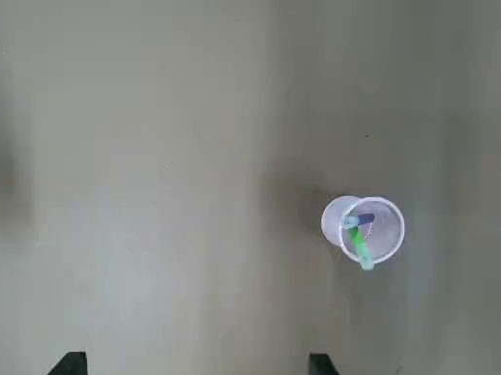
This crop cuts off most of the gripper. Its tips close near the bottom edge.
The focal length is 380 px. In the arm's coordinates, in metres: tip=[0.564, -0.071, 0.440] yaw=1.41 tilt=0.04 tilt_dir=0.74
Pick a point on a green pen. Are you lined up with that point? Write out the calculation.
Green pen: pixel (360, 244)
Spot straight below the gripper: (211, 227)
Gap right in the image: about 0.204 m
Gap up in the image: about -0.013 m
Image right, in the arm's axes = (cos(yaw), sin(yaw)) = (cos(1.41), sin(1.41)) = (0.160, 0.987)
Image up, in the arm's axes = (-sin(yaw), cos(yaw)) = (-0.987, 0.160)
Move = gap right * image right + gap up * image up = 0.204 * (0.160, 0.987) + (-0.013) * (-0.987, 0.160) = (0.045, 0.199) m
New position = tip + move = (0.564, -0.071) + (0.045, 0.199) = (0.609, 0.128) m
Distance to move = sqrt(0.045^2 + 0.199^2) = 0.204 m
Lined up (within 0.02 m)? 0.204 >= 0.02, so no
